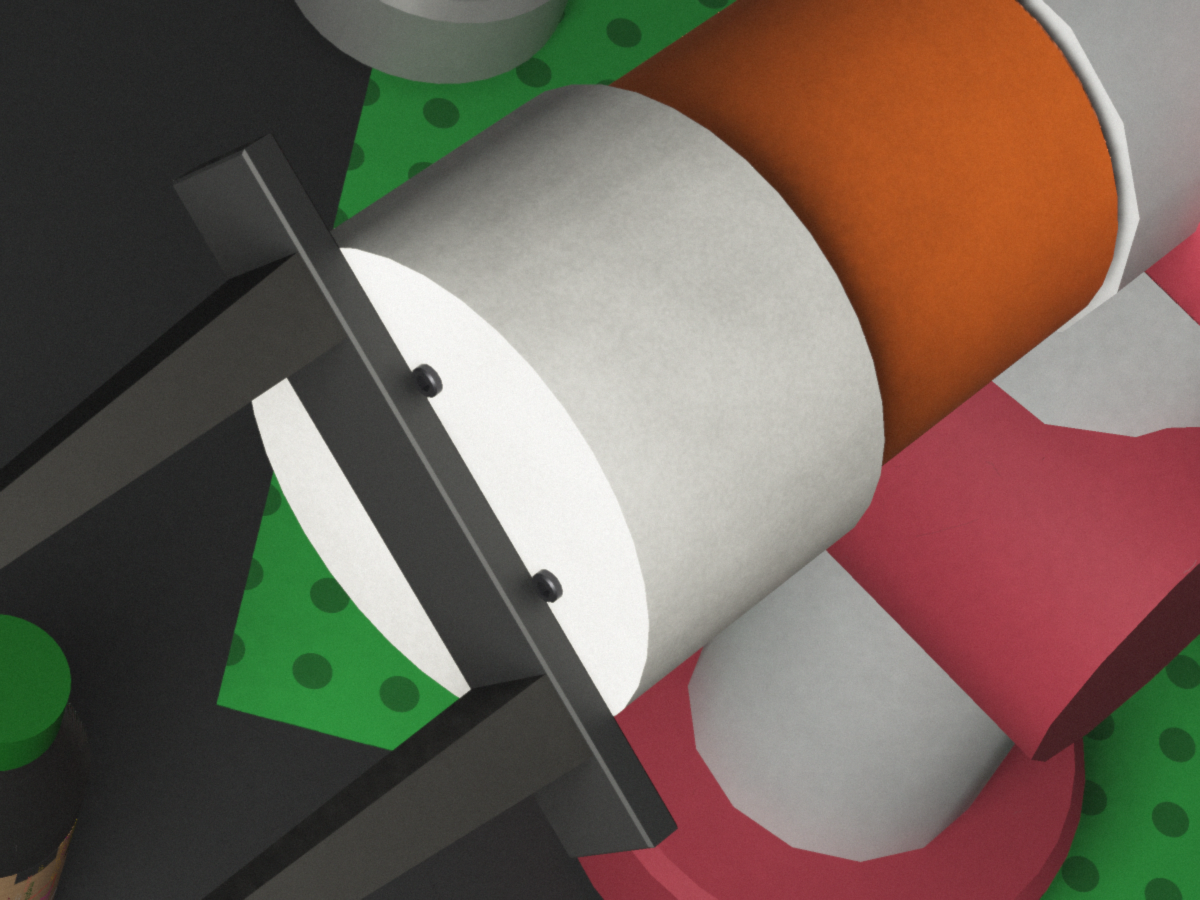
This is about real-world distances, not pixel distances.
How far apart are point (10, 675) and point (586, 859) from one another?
0.608 ft

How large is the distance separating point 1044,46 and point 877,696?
303mm

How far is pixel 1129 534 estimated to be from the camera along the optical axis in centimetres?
80.9

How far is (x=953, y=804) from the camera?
3.103 feet

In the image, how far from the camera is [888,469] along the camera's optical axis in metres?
0.83

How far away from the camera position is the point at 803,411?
576 millimetres

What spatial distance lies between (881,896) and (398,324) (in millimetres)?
415

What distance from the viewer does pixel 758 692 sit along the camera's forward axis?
92.8 centimetres

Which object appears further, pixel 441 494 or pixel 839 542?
pixel 839 542

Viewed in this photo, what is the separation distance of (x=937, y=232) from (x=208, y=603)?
0.43 m

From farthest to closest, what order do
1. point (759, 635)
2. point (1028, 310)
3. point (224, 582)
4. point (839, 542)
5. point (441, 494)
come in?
point (224, 582) → point (759, 635) → point (839, 542) → point (1028, 310) → point (441, 494)

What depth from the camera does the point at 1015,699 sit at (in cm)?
83.3

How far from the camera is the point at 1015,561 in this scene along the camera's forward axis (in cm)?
81.8

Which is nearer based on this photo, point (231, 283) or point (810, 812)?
point (231, 283)

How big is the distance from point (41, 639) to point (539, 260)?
31.0 centimetres

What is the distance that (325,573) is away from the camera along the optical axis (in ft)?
3.30

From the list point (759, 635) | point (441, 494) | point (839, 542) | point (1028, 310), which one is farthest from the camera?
point (759, 635)

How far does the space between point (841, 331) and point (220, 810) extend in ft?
1.37

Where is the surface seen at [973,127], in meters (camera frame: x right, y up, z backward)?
(0.055, 0.048, -0.605)

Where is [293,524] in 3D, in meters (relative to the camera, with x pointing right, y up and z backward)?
(-0.076, -0.019, -1.010)

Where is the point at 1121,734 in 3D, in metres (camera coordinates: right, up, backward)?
(0.133, -0.073, -1.037)

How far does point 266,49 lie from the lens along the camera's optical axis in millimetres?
1085
